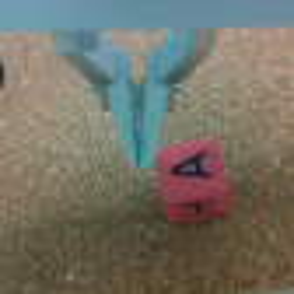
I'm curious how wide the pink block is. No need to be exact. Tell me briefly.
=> Close to 0.03 meters.
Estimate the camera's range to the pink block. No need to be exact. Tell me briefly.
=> Roughly 0.19 meters.
